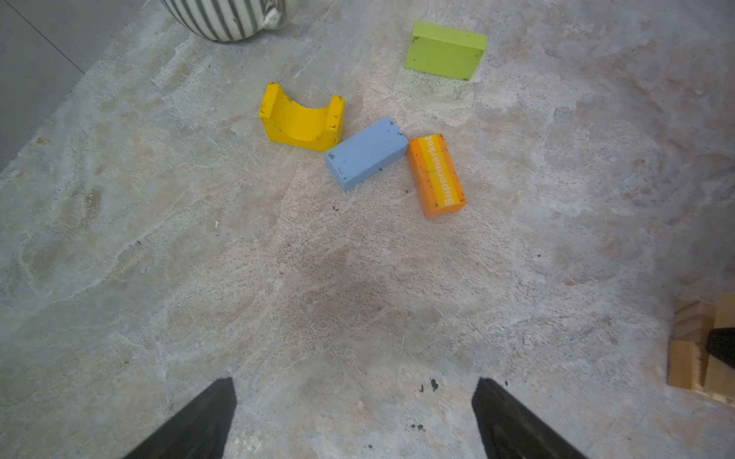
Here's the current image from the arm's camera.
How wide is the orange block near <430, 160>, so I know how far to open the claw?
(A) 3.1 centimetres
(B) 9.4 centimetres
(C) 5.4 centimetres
(A)
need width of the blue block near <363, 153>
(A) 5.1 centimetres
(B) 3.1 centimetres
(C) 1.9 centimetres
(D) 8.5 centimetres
(B)
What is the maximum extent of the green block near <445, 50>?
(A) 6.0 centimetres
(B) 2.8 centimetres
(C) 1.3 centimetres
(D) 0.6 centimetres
(A)
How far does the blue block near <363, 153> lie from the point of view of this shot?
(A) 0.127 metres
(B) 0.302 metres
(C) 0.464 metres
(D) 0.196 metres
(D)
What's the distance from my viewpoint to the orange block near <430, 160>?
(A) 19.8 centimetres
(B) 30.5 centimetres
(A)
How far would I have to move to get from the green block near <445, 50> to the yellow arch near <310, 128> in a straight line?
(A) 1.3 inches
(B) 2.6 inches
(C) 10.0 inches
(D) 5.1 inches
(D)
